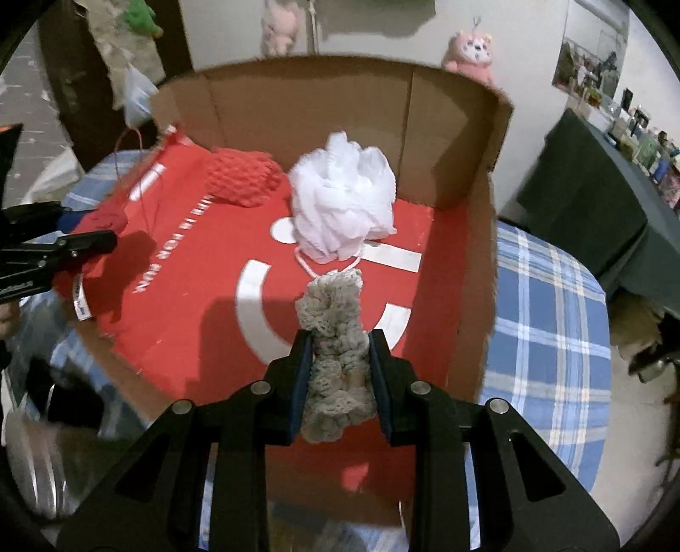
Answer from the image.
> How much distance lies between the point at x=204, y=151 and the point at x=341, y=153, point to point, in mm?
215 mm
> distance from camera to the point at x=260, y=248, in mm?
Somewhere near 226 mm.
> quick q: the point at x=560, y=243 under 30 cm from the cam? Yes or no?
No
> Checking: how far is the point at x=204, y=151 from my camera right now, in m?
That's 0.285 m.
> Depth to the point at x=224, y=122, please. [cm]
Close to 24.6 cm.
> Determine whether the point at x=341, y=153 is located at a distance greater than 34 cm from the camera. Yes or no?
No
